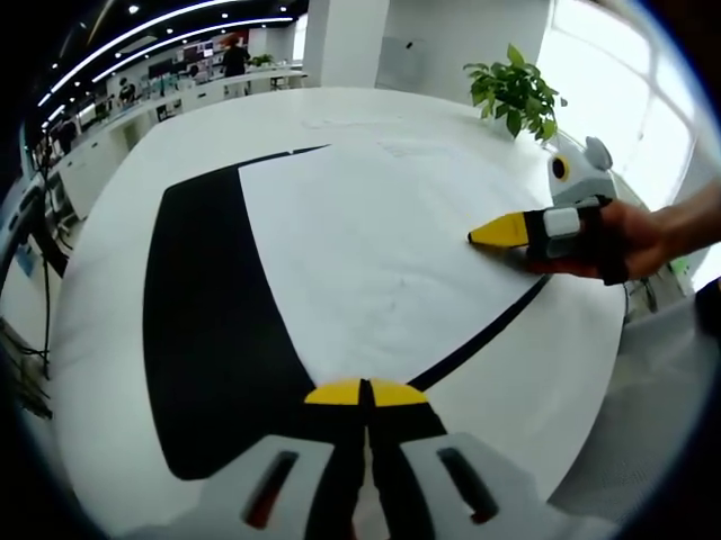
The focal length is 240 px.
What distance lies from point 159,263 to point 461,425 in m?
0.261

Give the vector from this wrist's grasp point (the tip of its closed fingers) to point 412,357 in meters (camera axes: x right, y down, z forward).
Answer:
(0.026, -0.006, 0.018)

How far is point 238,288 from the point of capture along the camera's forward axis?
0.151 m

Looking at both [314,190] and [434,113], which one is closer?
[314,190]

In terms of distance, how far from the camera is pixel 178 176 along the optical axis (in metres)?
0.245

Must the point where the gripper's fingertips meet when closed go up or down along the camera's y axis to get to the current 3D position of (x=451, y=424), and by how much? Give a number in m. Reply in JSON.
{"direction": "down", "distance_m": 0.033}

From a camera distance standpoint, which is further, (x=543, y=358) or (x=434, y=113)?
(x=434, y=113)

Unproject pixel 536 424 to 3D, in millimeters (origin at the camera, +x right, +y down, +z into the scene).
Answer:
(124, 110, 107)

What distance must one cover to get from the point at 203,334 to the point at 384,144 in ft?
1.088

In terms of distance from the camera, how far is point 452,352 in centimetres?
13.8

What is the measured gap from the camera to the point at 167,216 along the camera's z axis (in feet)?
0.622

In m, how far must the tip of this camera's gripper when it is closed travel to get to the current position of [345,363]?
0.019

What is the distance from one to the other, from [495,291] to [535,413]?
0.340 feet

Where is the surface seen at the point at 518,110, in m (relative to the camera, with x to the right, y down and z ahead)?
(0.519, -0.533, 0.529)

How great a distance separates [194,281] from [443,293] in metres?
0.187

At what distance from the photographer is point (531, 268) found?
187 millimetres

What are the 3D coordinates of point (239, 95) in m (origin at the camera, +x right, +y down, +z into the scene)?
(-2.240, -3.169, 2.975)

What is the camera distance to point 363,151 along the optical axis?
11.66 inches

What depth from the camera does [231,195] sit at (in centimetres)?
21.9

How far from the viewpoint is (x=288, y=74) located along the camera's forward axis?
1.606 m

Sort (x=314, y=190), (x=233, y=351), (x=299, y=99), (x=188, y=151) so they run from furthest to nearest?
1. (x=299, y=99)
2. (x=188, y=151)
3. (x=314, y=190)
4. (x=233, y=351)

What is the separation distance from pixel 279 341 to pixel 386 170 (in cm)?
22.5

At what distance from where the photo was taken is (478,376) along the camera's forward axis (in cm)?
13.2

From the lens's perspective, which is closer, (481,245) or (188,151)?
(481,245)

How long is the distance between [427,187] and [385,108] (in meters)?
0.477

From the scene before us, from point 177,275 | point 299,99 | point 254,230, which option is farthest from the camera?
point 299,99

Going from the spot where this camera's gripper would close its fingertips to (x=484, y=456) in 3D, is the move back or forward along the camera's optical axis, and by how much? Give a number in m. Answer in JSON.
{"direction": "back", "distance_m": 0.069}
